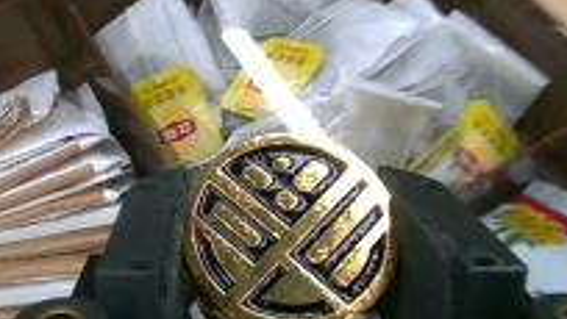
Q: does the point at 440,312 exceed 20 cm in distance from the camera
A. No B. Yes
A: A. No
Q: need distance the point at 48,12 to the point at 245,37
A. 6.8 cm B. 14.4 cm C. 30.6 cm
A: A. 6.8 cm
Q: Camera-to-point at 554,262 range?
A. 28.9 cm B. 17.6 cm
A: B. 17.6 cm
